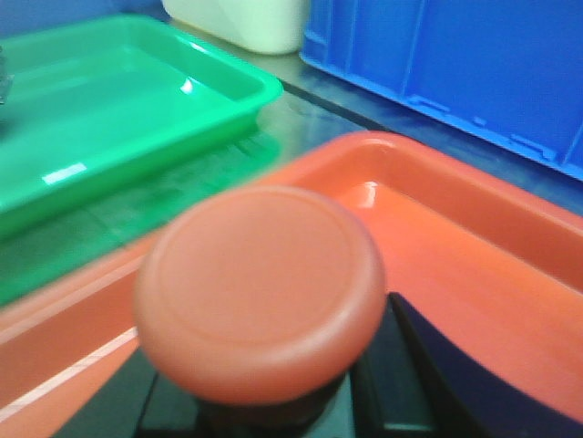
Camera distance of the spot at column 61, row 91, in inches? 16.1 inches.
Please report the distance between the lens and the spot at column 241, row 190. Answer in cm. 8.9 centimetres.
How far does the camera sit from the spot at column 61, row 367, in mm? 196 millimetres.
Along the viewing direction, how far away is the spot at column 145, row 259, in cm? 8.0 centimetres.
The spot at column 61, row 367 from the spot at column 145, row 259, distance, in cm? 15.0 centimetres.
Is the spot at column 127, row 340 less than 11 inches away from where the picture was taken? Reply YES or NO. YES.
